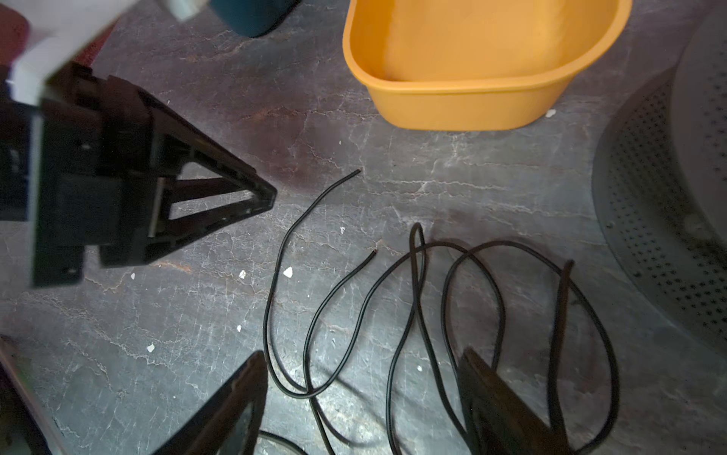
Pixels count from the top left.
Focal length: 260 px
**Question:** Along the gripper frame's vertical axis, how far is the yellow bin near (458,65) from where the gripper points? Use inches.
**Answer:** Up: 4.0in.

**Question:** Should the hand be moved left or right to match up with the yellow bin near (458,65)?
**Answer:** Right.

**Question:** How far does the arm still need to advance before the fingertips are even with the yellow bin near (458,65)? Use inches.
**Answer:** 7.7in.

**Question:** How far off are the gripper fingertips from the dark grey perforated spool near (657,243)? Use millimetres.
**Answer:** 197mm.

